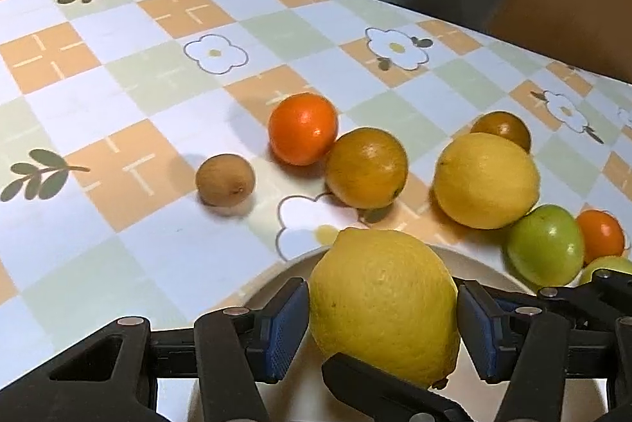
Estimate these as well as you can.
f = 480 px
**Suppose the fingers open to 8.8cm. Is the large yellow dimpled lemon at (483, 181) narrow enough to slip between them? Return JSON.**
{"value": true}

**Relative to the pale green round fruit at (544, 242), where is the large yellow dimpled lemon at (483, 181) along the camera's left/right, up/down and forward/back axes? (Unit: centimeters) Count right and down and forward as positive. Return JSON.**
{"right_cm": -3.6, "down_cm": -3.4, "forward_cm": 0.0}

